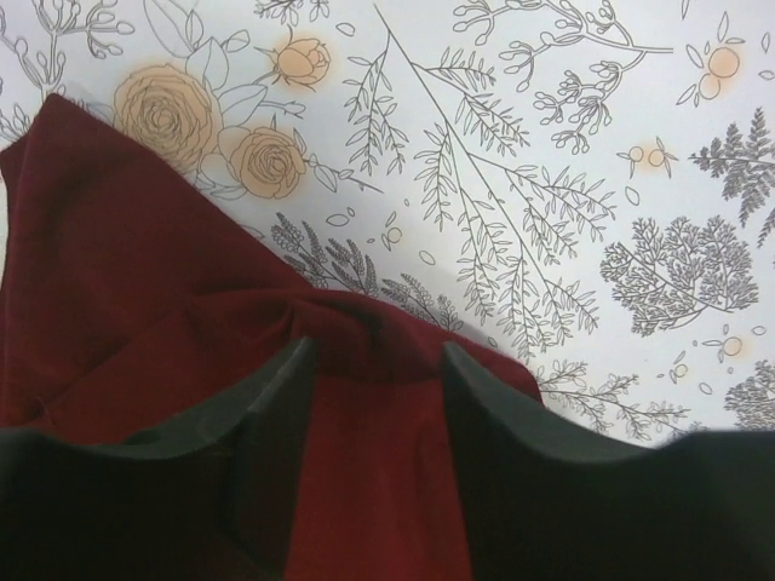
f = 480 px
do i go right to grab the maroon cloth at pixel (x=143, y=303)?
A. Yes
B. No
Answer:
B. No
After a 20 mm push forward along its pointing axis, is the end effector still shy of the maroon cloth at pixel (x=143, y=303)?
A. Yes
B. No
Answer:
A. Yes
